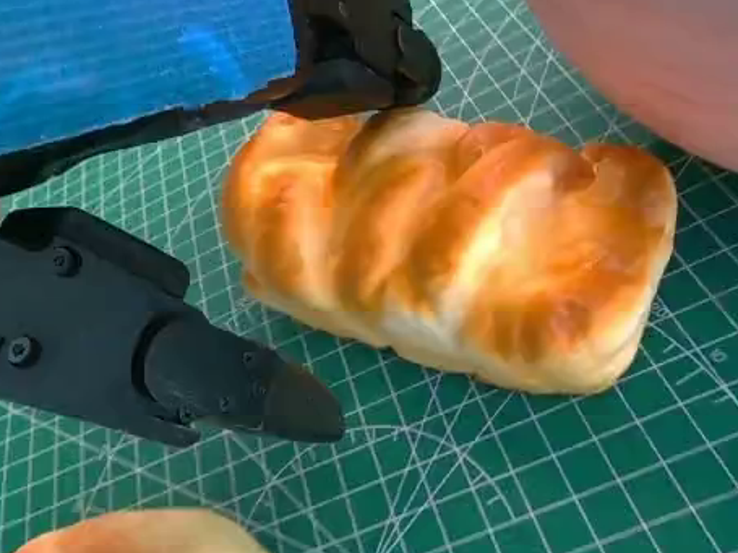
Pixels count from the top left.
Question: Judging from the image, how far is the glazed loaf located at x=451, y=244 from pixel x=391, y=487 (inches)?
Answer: 2

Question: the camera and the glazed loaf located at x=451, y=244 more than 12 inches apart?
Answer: no

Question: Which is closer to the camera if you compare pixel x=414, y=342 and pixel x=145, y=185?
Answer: pixel x=414, y=342

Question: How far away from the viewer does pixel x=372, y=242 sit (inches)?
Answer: 6

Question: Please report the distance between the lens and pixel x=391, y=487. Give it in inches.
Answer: 6

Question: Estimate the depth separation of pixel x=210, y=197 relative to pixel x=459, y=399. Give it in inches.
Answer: 3

